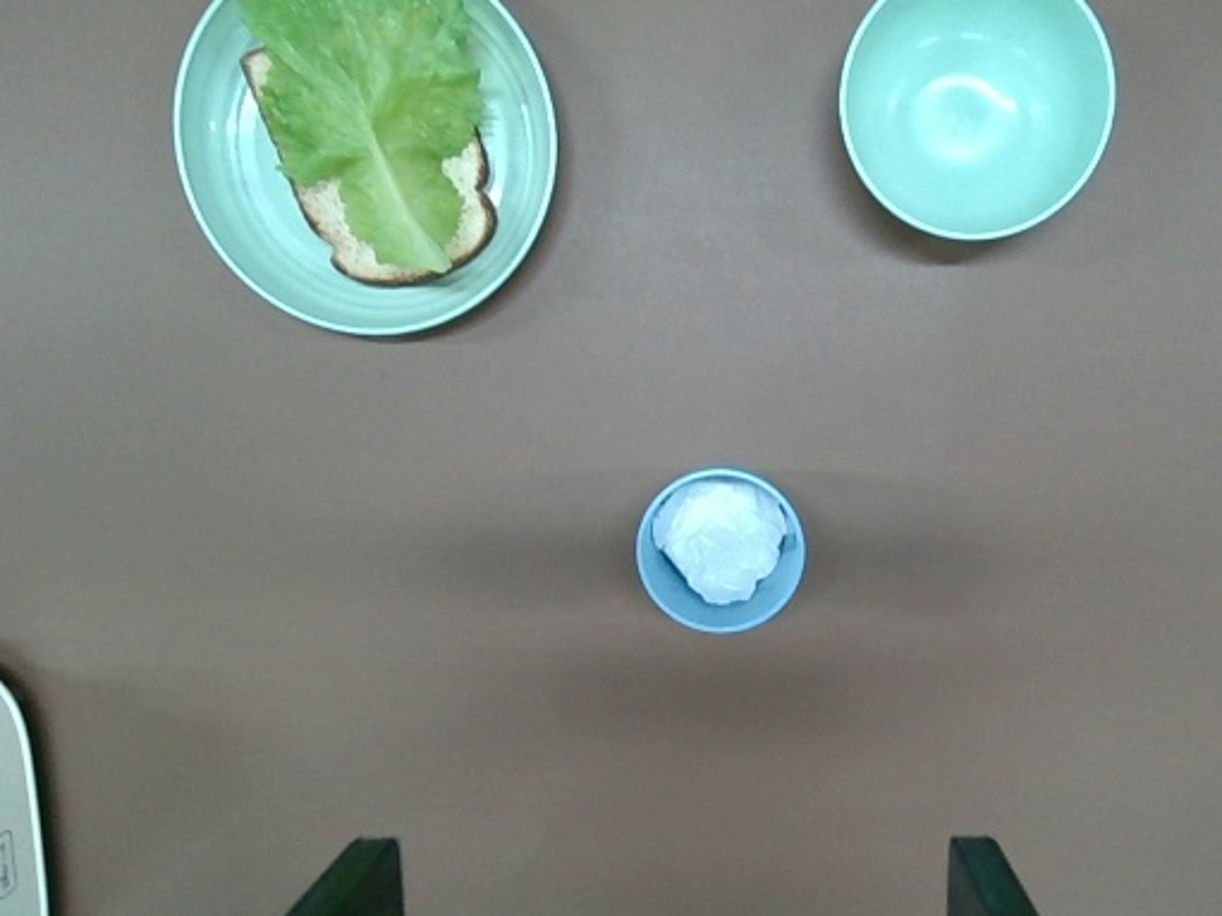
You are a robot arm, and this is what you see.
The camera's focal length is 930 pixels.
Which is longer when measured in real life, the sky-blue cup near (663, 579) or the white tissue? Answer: the sky-blue cup
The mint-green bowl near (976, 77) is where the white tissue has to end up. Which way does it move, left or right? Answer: right
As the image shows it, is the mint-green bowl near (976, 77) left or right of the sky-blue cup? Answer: right
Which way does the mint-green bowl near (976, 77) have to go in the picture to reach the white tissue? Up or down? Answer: down
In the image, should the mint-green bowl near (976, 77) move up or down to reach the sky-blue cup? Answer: down
